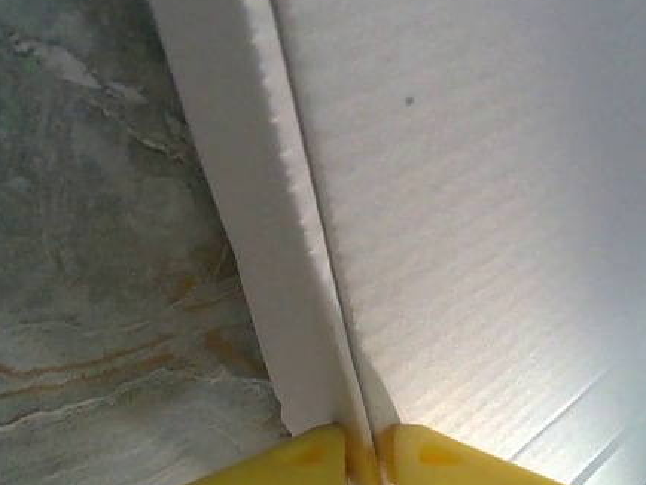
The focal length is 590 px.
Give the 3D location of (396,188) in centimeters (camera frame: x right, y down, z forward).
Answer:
(1.1, -0.8, 9.0)

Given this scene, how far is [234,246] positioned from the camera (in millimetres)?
97

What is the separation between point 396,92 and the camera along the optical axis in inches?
3.38

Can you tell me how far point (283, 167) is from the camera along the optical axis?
7.9 cm

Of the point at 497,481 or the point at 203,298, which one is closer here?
the point at 497,481

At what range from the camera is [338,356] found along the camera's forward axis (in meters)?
0.090

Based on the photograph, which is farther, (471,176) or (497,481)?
(471,176)

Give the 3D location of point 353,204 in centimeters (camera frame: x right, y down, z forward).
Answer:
(0.5, -0.6, 8.6)

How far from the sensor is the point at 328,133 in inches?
3.16

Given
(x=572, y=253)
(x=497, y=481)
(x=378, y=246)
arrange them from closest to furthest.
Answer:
(x=497, y=481)
(x=378, y=246)
(x=572, y=253)

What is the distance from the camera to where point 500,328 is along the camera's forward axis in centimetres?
11.4

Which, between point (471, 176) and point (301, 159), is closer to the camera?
point (301, 159)

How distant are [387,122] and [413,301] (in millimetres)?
30

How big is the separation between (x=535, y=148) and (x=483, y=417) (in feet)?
0.180

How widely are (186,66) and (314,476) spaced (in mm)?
57

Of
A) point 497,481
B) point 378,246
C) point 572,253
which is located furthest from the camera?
point 572,253

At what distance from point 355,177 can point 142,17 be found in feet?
0.124

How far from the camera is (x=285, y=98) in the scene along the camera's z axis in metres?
0.075

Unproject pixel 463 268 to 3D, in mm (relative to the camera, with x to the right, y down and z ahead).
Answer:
(25, 5, 104)

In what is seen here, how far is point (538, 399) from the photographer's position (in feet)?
0.424

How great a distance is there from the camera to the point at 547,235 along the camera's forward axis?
0.118m

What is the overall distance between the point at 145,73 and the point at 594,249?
10.3 cm

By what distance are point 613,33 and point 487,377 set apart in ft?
0.245
